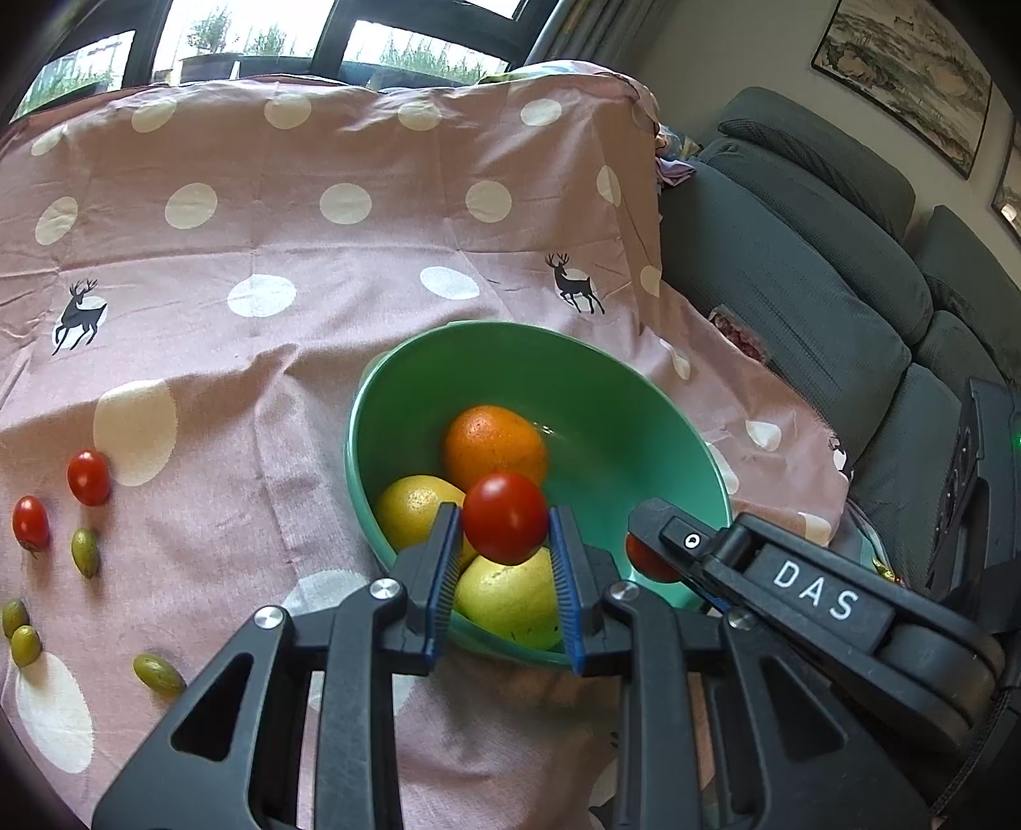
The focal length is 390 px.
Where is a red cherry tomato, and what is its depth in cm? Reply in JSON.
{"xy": [504, 518], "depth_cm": 11.0}
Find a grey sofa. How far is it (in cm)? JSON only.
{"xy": [797, 269], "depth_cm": 54.7}
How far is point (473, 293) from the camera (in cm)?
40.1
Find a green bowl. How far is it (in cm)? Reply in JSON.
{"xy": [606, 396], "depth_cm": 25.9}
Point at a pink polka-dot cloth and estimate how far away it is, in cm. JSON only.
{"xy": [318, 269], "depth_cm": 33.6}
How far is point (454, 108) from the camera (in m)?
0.452
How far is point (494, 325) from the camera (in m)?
0.234
